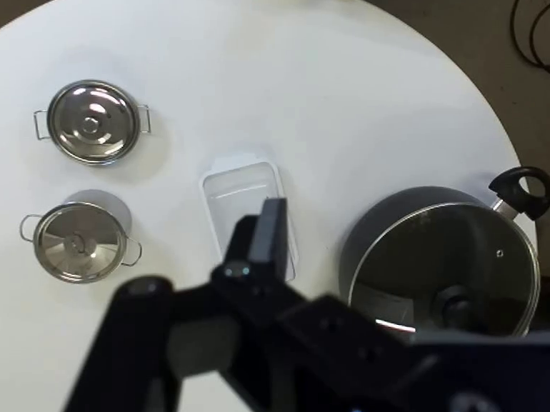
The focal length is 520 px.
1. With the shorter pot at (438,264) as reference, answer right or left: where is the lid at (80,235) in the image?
Left
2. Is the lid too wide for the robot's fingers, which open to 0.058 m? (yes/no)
Yes
